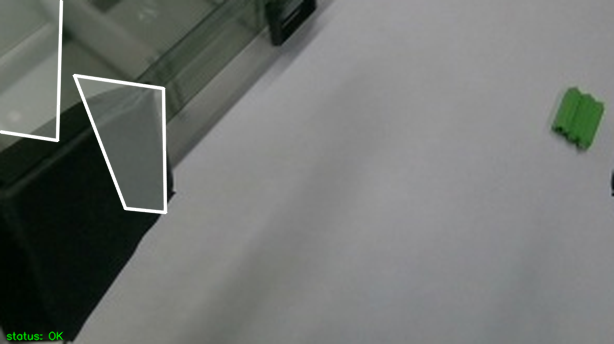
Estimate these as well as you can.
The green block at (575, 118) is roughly 20 mm across.
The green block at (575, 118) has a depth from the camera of 206 mm.
